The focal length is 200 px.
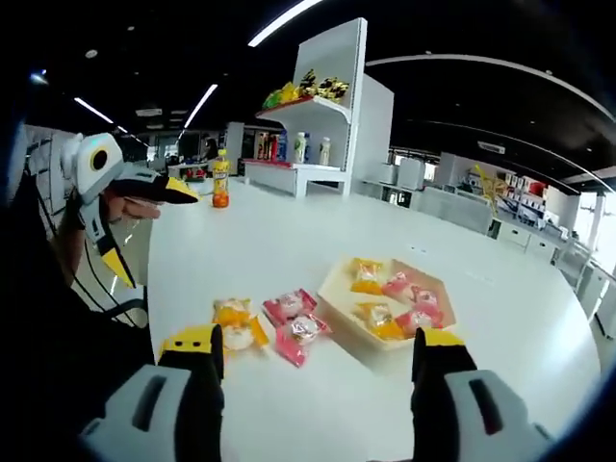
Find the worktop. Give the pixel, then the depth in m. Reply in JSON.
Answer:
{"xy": [250, 242], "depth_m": 0.453}

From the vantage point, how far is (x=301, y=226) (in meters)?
0.596

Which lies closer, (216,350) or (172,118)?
(216,350)

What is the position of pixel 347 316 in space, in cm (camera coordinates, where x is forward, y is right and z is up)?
(21.7, 3.6, -9.7)

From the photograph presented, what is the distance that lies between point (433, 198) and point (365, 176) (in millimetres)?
2100

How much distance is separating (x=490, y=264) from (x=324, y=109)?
3.475 feet

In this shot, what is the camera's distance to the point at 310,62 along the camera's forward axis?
3.872 ft

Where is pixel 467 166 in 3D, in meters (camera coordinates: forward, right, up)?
(5.110, 4.983, 2.155)

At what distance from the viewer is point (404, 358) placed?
19.0 centimetres

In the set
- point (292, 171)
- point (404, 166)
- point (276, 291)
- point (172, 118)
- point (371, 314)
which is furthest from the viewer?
point (172, 118)

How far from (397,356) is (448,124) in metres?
5.633

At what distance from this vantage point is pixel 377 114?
9.265 feet

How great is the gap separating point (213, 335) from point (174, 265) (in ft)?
1.048

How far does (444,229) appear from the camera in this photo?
2.511 ft

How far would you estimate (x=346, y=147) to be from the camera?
110.8cm

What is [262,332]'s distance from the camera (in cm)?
19.8

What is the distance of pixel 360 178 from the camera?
2.940m

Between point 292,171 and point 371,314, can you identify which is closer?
point 371,314
